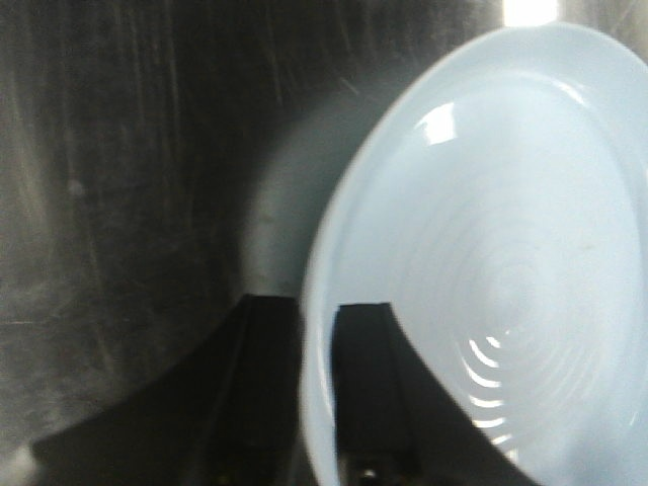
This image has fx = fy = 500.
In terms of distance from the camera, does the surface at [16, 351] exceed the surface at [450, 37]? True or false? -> false
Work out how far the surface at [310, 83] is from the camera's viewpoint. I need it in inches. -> 6.1 inches
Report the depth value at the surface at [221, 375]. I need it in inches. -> 3.2 inches
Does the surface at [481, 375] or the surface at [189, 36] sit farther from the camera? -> the surface at [481, 375]
